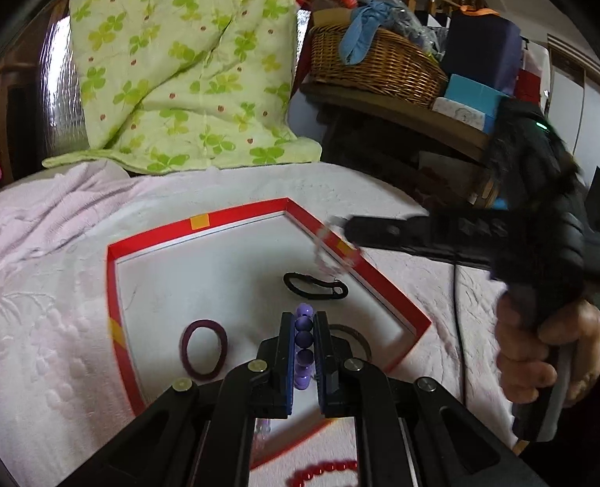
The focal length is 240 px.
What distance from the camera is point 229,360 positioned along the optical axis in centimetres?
17.4

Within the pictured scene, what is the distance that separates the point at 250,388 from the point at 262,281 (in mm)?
191

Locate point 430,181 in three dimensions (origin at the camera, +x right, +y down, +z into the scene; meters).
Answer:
(0.459, -0.226, 0.741)

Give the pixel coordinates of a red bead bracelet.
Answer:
[318,470]

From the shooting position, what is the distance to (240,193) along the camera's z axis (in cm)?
43.0

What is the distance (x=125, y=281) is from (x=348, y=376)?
255 millimetres

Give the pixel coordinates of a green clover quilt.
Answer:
[182,79]

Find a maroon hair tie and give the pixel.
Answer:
(204, 350)

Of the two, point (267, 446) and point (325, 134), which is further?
point (325, 134)

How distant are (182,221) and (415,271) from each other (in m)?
0.335

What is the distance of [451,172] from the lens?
2.341 ft

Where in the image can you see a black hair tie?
[313,286]

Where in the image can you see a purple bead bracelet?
(304, 336)

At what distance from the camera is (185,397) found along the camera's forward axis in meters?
0.053

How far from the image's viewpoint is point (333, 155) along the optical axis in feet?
3.670

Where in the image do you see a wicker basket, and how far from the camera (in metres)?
(373,65), 0.521 metres

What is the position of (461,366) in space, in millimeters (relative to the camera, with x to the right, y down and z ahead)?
(181, 134, 197)

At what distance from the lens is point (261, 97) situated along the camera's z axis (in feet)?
2.288

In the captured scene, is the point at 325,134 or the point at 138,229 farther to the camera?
the point at 325,134

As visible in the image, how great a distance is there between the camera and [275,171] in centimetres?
55.6

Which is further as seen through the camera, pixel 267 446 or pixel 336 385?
pixel 267 446

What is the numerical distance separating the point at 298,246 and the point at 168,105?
0.613m

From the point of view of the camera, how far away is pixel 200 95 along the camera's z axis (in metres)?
0.583
